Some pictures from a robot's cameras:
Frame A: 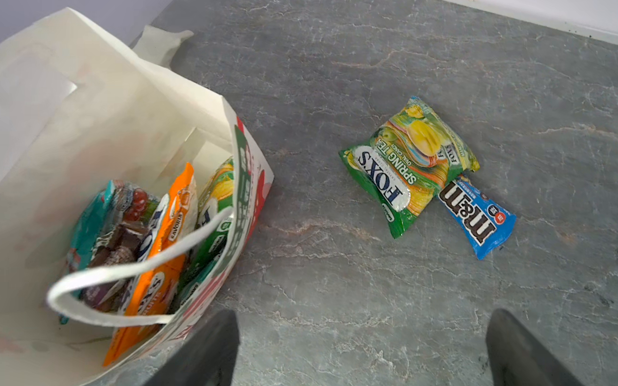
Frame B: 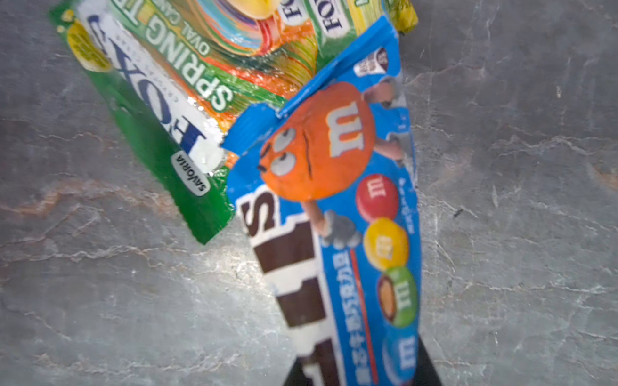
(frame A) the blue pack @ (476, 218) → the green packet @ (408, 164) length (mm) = 97
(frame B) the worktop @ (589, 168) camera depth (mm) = 137
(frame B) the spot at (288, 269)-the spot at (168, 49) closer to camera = spot at (288, 269)
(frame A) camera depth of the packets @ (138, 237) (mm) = 284
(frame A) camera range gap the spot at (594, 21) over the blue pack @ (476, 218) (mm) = 56
